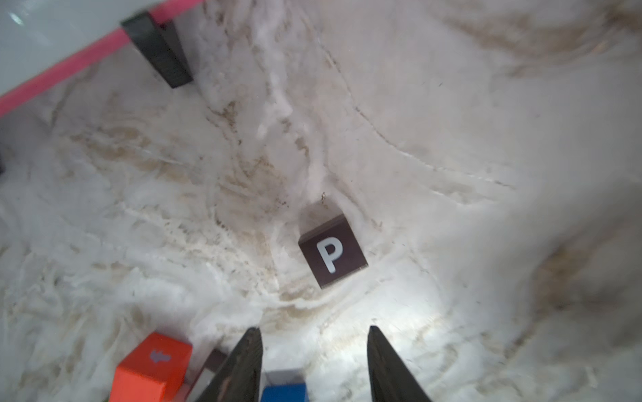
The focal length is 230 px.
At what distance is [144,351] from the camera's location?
134 millimetres

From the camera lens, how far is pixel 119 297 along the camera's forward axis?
0.476 feet

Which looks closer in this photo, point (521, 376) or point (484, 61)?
point (484, 61)

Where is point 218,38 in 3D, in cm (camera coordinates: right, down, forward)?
(-5.6, -8.3, 12.6)

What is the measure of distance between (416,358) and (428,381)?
0.018m

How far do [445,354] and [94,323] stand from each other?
0.765 feet

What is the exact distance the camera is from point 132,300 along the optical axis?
145 millimetres

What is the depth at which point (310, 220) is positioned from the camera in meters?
0.137

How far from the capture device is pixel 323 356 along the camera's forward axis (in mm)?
147

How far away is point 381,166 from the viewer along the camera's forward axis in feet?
0.435

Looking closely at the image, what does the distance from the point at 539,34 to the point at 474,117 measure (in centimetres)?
4.8

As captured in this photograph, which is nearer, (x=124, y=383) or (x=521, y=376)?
(x=124, y=383)

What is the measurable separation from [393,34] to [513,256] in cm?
13.6

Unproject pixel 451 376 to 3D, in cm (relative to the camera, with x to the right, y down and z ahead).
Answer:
(8.5, 10.6, 14.7)

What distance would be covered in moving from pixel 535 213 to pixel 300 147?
139mm

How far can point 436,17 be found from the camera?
0.406 ft

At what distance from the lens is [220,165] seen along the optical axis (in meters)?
0.134

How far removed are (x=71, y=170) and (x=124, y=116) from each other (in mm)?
47

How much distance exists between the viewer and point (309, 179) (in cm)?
13.4

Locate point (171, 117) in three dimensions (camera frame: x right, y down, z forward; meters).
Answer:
(-0.087, -0.045, 0.132)
